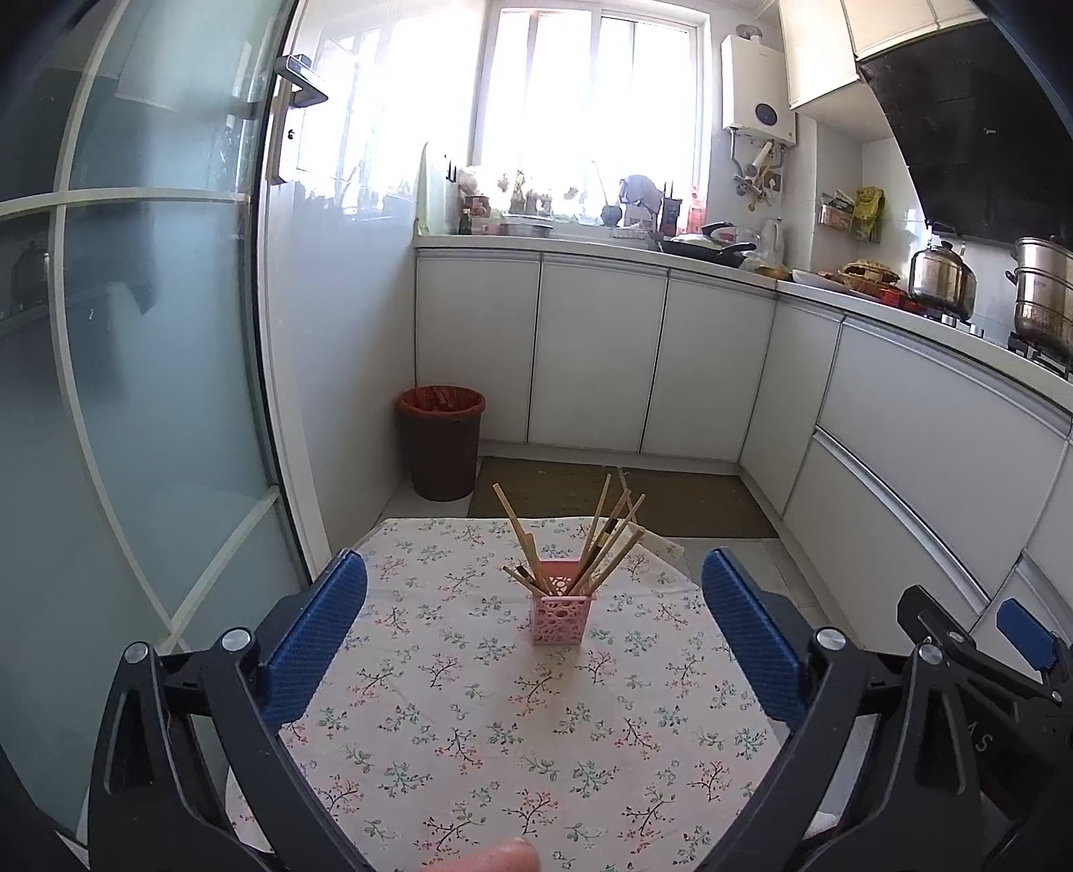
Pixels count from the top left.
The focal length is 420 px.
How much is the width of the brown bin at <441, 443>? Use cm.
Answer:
24.6 centimetres
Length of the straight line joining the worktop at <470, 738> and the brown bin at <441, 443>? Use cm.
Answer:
86.3 centimetres
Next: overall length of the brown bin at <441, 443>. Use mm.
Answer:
369 millimetres
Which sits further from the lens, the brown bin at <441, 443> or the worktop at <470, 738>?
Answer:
the brown bin
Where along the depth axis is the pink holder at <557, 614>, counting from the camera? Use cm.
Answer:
48.1 centimetres
